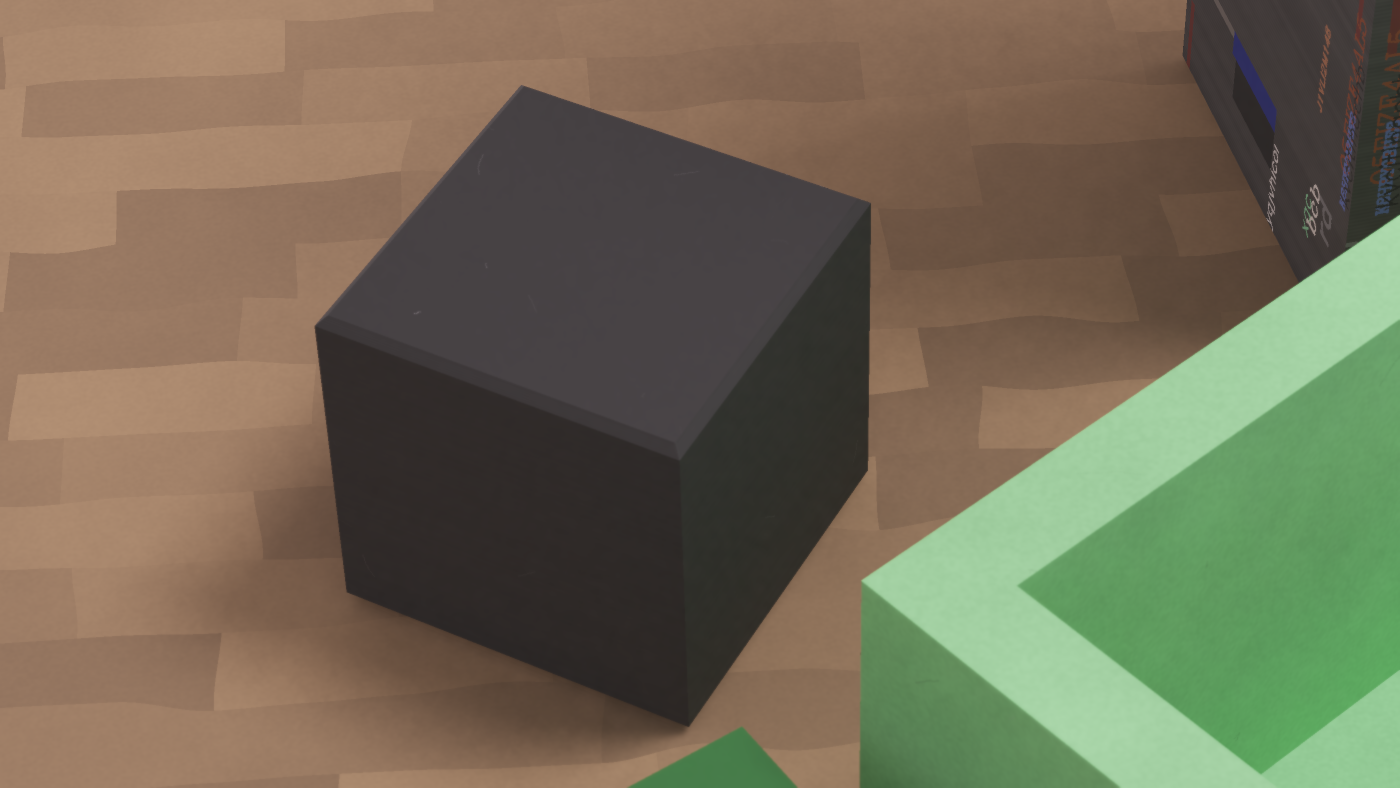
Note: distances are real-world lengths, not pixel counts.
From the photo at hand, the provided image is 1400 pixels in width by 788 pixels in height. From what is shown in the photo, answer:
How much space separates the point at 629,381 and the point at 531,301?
2.0 centimetres

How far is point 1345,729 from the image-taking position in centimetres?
54.1

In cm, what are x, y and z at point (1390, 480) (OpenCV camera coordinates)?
(8.7, 1.1, 51.5)

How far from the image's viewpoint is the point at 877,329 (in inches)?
23.69

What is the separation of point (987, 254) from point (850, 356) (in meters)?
0.06

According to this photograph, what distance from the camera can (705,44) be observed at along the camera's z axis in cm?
64.9

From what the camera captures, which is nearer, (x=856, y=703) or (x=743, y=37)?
(x=856, y=703)

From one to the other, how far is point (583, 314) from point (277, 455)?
0.251 ft

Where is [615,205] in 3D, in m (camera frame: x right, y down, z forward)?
(-0.011, -0.025, 0.542)

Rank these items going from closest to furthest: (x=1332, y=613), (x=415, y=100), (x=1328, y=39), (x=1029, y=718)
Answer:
(x=1029, y=718)
(x=1332, y=613)
(x=1328, y=39)
(x=415, y=100)

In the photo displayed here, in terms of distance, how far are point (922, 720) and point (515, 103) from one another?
0.13m

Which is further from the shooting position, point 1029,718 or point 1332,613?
point 1332,613

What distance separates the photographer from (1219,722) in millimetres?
519

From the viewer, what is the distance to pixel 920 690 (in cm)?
46.6

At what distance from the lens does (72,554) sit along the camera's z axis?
57.3 centimetres

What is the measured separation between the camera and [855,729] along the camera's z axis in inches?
21.54

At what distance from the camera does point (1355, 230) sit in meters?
0.58
